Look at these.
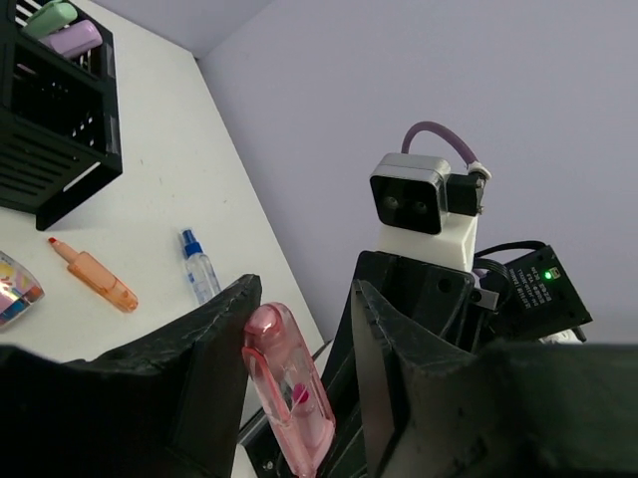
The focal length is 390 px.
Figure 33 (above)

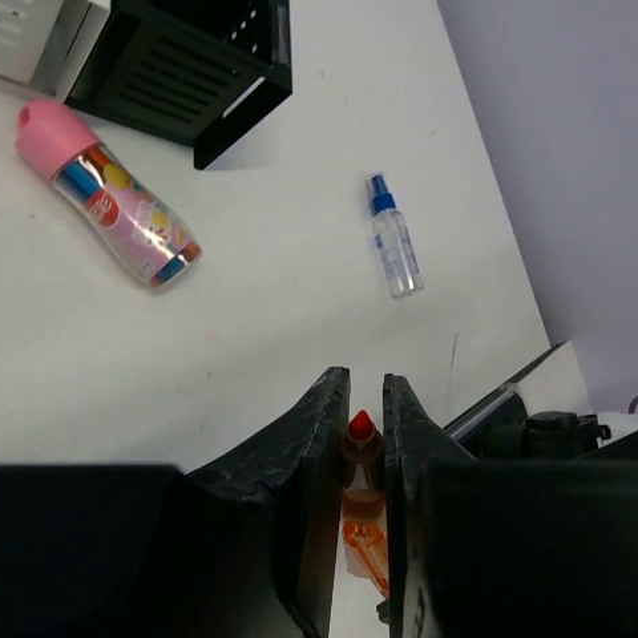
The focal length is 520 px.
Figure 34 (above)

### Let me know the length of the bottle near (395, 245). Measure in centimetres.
13.1

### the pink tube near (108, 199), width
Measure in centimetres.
3.9

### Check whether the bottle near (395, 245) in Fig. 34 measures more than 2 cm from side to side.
yes

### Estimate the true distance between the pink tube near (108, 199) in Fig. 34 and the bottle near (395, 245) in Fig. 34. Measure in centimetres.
28.6

